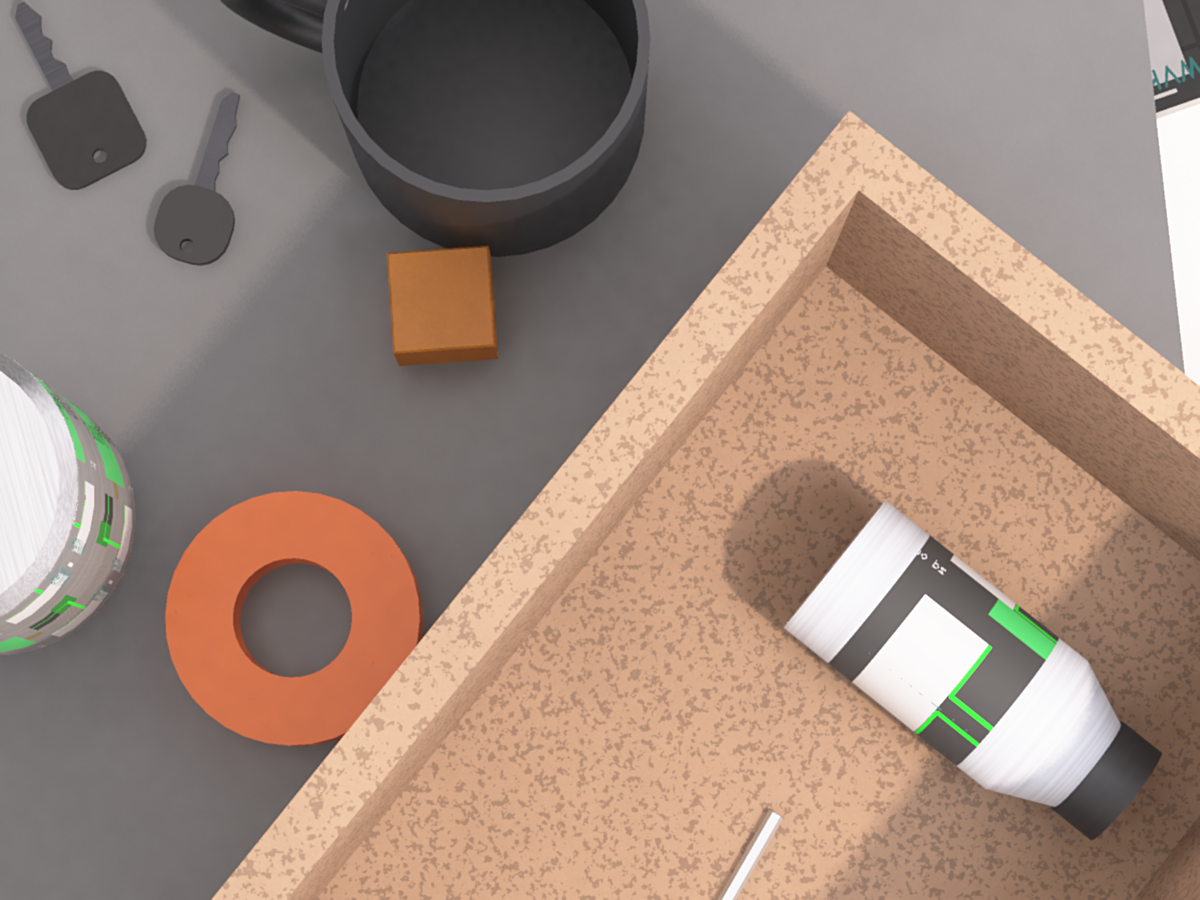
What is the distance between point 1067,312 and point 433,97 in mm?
211

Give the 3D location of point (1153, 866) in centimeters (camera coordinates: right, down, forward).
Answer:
(15.0, 11.3, 90.5)

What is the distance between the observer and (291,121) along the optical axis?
929 millimetres

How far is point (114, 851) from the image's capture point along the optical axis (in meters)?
0.908

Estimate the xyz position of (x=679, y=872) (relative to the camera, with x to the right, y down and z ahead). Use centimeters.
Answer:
(2.2, 11.4, 90.5)

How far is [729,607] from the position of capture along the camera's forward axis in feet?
2.993

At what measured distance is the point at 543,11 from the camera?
92.8cm

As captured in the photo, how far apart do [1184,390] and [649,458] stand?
0.131 metres

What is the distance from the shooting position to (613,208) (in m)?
0.927

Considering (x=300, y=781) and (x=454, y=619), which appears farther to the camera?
(x=300, y=781)

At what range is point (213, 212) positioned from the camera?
0.923 meters

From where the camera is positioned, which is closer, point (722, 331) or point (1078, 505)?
point (722, 331)

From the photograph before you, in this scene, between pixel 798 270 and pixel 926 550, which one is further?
pixel 926 550

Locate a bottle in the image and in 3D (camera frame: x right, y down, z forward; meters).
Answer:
(973,674), at (0.097, 0.058, 0.867)

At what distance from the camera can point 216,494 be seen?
3.013 feet

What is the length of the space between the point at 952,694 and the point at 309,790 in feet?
0.587

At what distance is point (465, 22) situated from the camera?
3.044 feet

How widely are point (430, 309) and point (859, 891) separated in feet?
0.640
